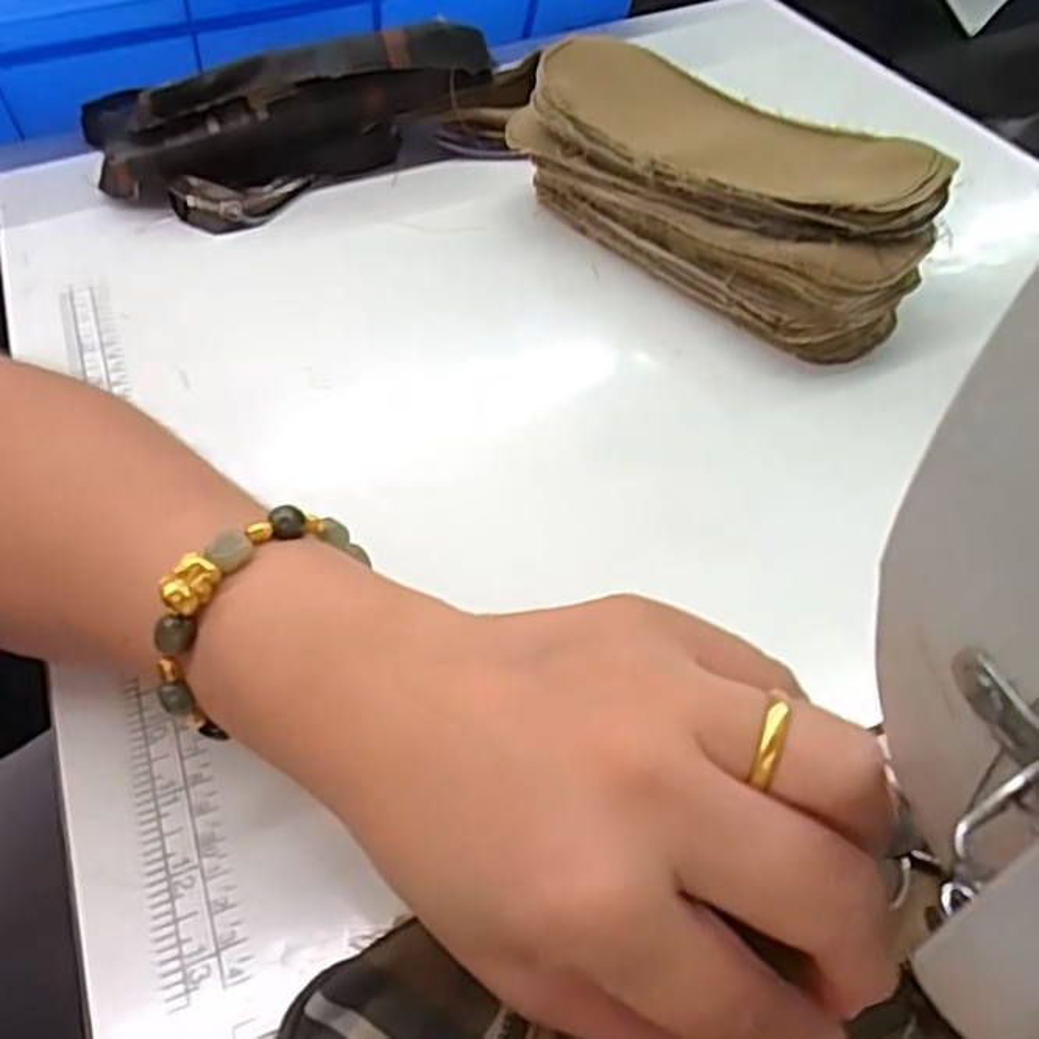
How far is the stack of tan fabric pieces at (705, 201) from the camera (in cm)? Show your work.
Edge pixels: (506, 127), (920, 272)
Real span ≈ 20.6 cm
Span in pixels = sqrt((920 - 506)^2 + (272 - 127)^2) = 439 px
Focal length ≈ 910 px
Distance = focal length * real span / span in pixels = 910 * 20.6 / 439 = 42.7 cm
